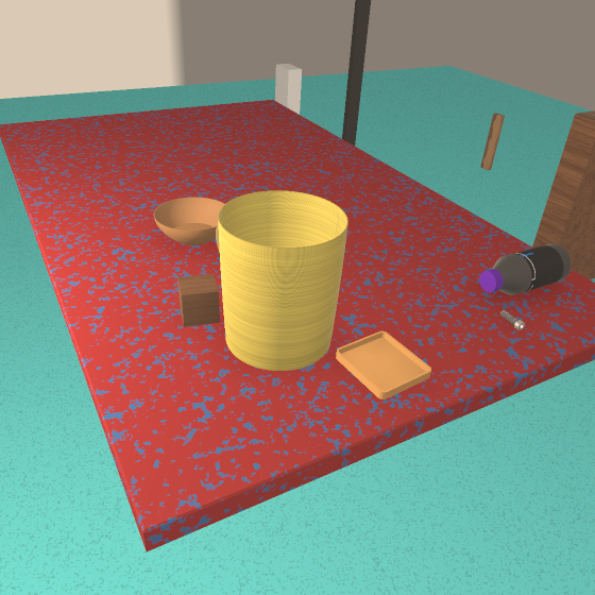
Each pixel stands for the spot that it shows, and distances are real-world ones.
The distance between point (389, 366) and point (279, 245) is 19.5 centimetres.
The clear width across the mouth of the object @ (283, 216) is 13.5 centimetres.
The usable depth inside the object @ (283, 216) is 15.7 centimetres.
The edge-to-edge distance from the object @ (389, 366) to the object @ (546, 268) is 17.7 centimetres.
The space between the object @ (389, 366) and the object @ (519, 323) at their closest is 15.7 centimetres.
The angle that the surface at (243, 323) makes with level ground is 88 deg.
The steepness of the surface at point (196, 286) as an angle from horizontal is 0 deg.
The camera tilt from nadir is 56 deg.
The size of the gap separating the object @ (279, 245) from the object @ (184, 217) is 15.9 centimetres.
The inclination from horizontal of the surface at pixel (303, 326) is 88 deg.
